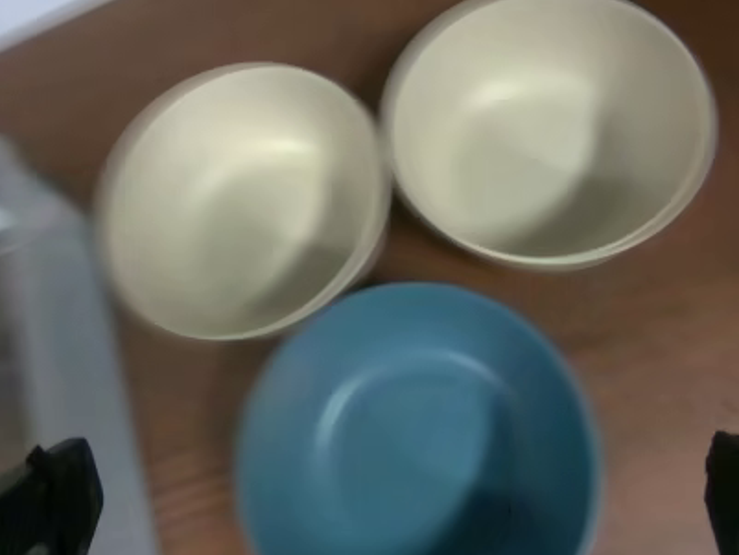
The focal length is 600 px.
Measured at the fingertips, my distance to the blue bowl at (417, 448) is 10 in.
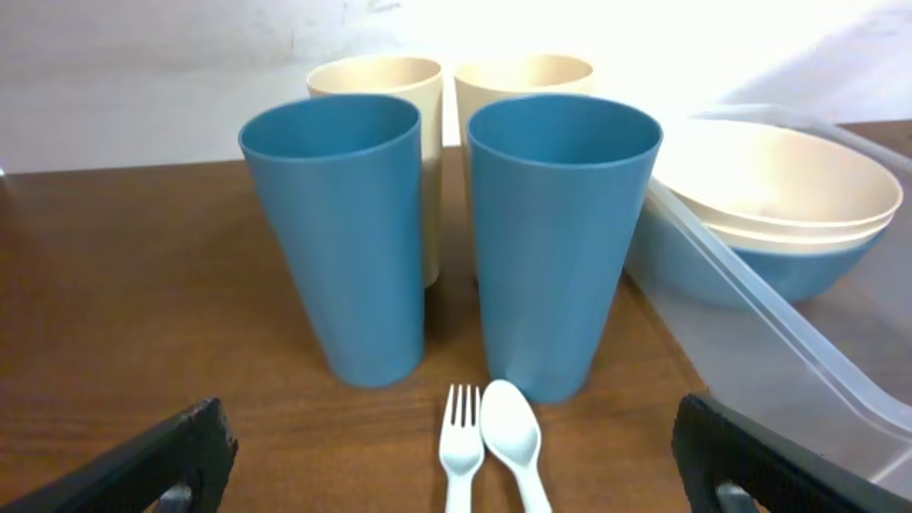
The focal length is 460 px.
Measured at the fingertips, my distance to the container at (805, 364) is 8 in.
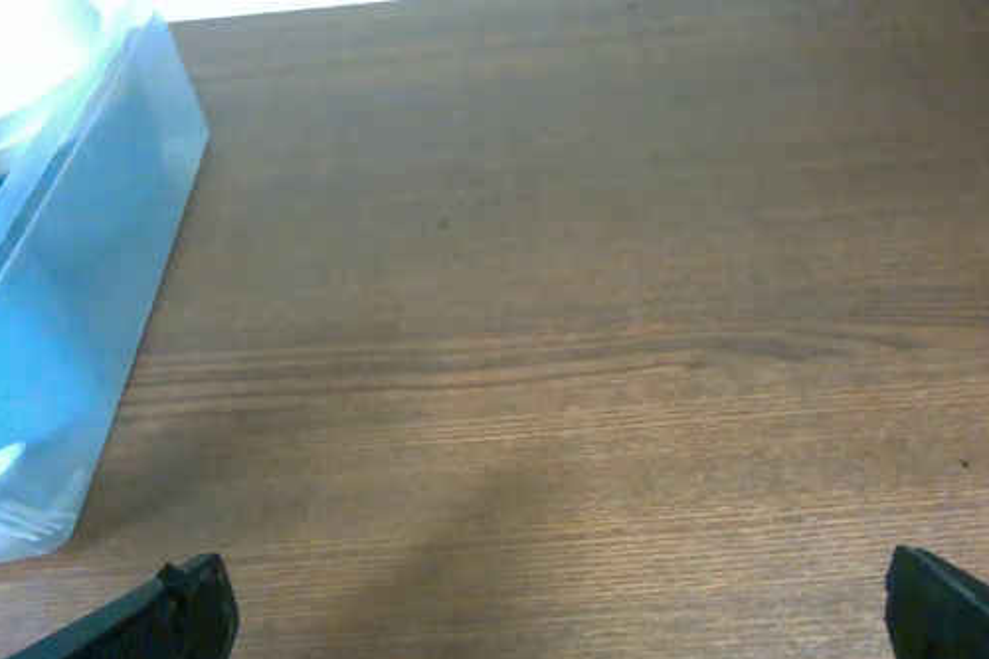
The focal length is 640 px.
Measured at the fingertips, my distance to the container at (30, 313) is 9 in.
